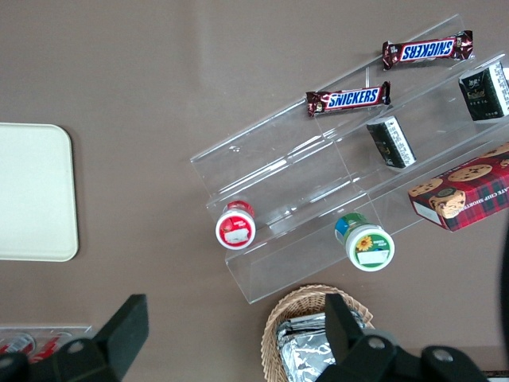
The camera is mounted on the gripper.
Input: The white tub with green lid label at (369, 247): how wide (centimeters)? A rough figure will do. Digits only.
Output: 5
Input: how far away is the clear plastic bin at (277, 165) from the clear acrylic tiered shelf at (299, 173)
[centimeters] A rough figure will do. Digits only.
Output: 4
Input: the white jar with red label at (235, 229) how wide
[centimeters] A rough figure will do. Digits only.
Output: 5
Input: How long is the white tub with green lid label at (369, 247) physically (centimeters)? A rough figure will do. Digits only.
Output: 8
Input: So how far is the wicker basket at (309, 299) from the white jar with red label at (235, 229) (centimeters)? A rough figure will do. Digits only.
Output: 28
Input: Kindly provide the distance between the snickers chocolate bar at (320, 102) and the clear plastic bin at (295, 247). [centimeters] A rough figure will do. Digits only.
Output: 24
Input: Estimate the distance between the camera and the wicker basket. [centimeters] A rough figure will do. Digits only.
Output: 60
